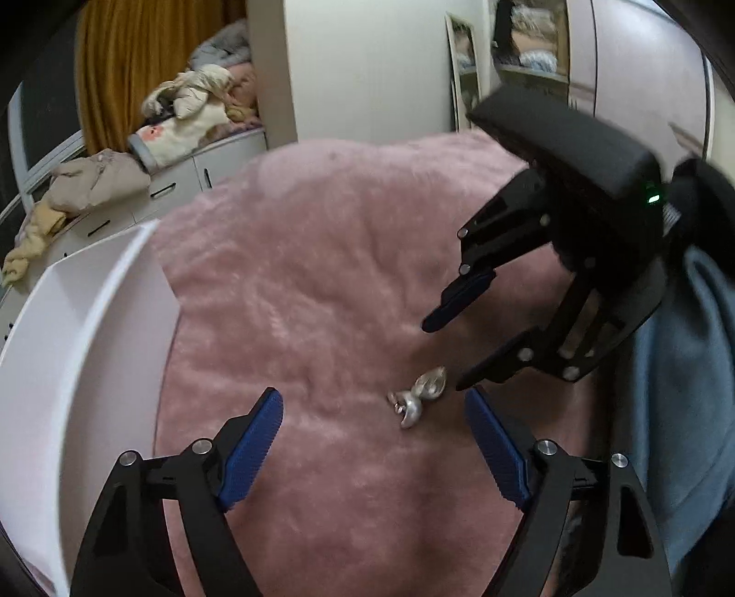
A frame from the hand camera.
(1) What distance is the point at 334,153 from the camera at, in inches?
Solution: The camera is 14.7 in from the point at 334,153.
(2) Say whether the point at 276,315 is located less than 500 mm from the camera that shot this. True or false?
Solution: True
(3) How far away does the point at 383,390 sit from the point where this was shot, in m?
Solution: 0.190 m from the camera.
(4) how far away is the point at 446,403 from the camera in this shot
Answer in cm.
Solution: 17.6 cm or so.
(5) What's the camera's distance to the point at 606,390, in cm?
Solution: It's 16.5 cm away.
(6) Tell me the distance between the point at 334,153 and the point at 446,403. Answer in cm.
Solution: roughly 37.9 cm
